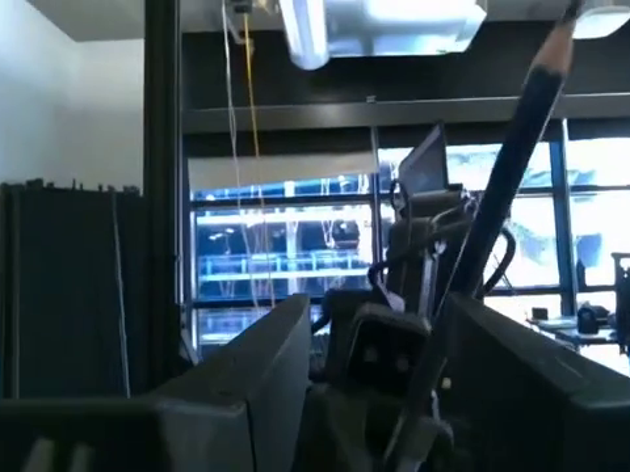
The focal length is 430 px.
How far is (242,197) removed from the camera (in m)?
3.693

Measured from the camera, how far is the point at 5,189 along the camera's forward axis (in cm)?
279.8

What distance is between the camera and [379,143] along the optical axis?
3628 millimetres

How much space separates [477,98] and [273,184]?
185.3 cm

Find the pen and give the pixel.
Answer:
(505, 172)

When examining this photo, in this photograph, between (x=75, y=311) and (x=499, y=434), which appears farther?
(x=75, y=311)

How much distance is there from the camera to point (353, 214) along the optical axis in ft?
11.921

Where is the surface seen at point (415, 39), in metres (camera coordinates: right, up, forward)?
(0.755, 1.471, 3.132)

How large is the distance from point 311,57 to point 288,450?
3.197 metres

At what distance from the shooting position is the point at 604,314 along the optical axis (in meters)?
2.146

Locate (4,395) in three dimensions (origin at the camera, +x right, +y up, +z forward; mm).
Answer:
(-1784, -919, 2543)

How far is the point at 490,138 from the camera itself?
143.87 inches

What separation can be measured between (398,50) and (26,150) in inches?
107.86

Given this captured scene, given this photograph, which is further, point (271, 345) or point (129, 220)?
point (129, 220)

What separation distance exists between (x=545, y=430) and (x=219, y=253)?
374.6 centimetres

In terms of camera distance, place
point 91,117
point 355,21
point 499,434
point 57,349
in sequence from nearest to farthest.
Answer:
point 499,434 < point 57,349 < point 355,21 < point 91,117

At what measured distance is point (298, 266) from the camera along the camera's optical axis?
12.002ft

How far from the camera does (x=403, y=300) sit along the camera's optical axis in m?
0.311
